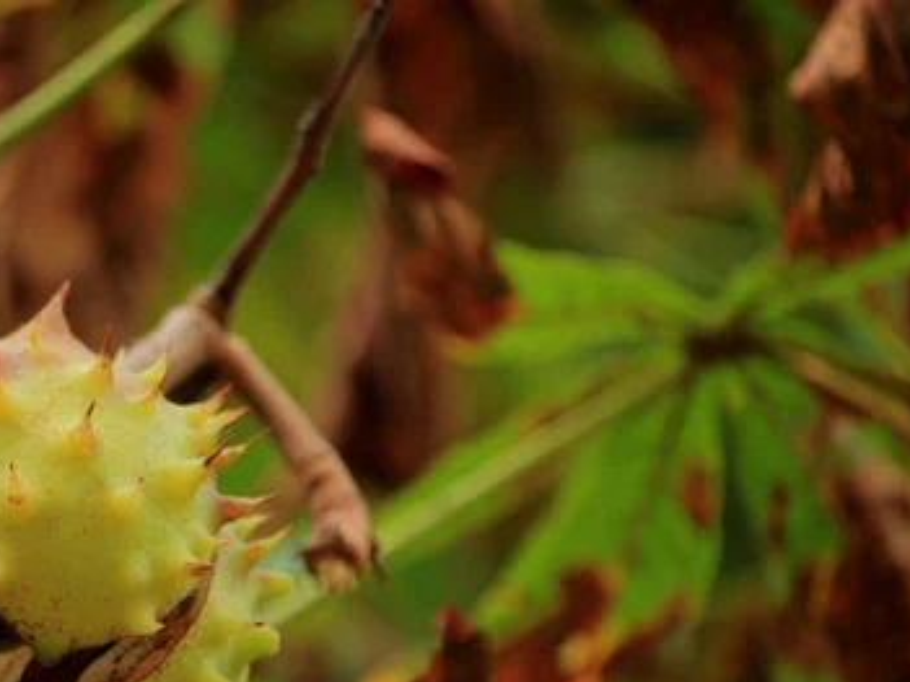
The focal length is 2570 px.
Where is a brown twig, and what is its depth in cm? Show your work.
Location: (309, 468)
Endpoints: (237, 335), (361, 571)
Size in the image = sqrt((361 - 237)**2 + (571 - 335)**2) = 267 px
Real size ~ 2.9 cm
Distance = focal length * real size / size in the image = 2570 * 2.9 / 267 = 27.9 cm
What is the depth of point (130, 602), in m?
0.259
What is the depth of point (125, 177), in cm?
43.5
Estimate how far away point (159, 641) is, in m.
0.266
